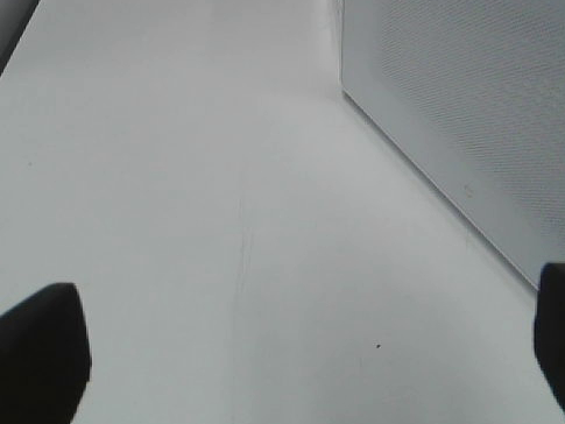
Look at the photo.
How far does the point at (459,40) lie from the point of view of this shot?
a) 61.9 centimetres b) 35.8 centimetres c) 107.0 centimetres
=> b
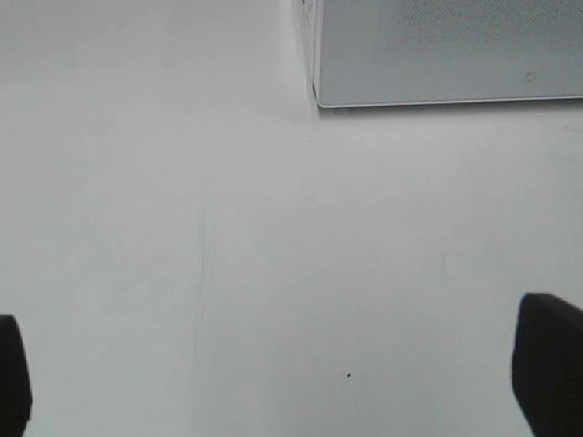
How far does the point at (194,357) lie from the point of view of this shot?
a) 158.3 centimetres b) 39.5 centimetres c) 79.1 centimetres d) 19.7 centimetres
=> b
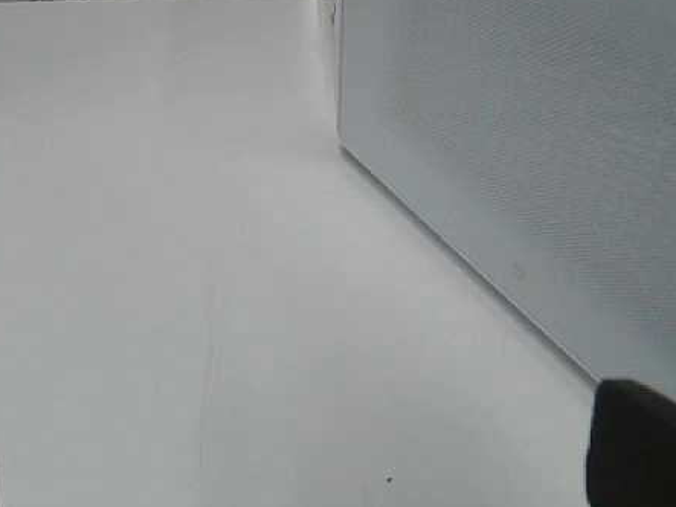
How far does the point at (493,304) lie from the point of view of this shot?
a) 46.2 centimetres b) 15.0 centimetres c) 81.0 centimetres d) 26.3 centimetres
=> a
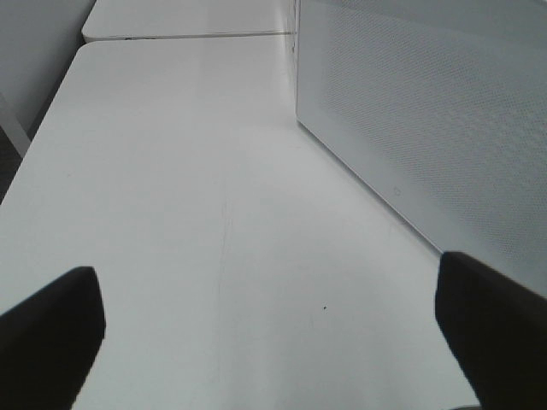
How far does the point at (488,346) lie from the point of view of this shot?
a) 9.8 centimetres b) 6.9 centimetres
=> a
